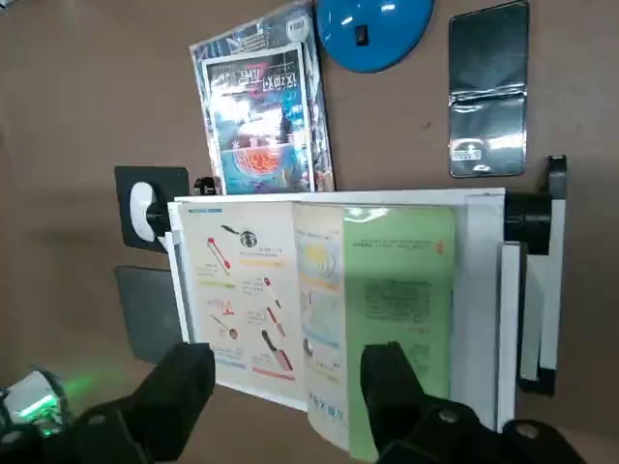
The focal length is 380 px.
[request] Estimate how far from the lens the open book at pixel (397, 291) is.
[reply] approx. 307 mm
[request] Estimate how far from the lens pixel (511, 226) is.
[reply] approx. 284 mm
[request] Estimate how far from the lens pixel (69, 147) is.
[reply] approx. 802 mm
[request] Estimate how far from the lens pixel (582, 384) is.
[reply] approx. 400 mm
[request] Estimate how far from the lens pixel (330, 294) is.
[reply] approx. 344 mm
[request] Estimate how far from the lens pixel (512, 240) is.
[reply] approx. 290 mm
